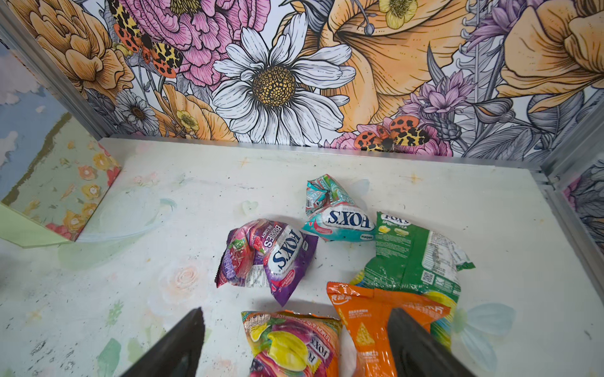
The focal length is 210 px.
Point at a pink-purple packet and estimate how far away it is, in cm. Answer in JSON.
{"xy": [267, 257], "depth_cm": 28.8}
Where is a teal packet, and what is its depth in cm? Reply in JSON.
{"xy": [338, 221], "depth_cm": 30.5}
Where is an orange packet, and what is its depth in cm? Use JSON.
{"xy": [363, 307], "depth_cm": 23.0}
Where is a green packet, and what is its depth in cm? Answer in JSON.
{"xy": [418, 261], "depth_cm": 25.9}
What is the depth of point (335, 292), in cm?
26.8
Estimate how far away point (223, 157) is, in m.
0.54
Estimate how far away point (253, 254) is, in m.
0.31
